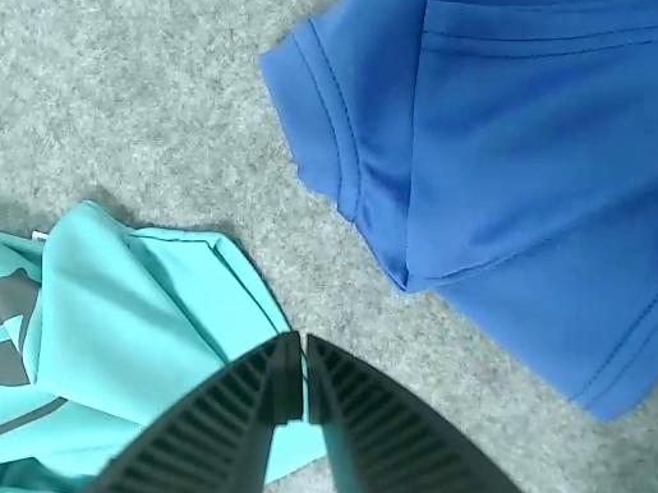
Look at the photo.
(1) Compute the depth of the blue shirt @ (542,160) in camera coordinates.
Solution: 8.4 in
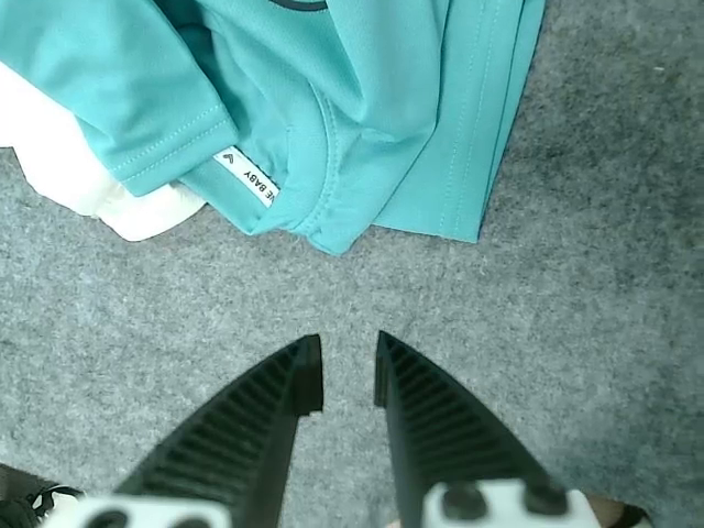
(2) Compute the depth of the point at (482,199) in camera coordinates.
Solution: 8.8 in
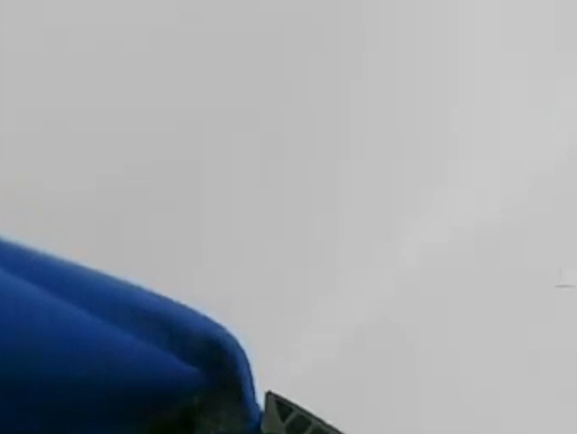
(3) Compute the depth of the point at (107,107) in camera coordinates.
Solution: 20.1 in
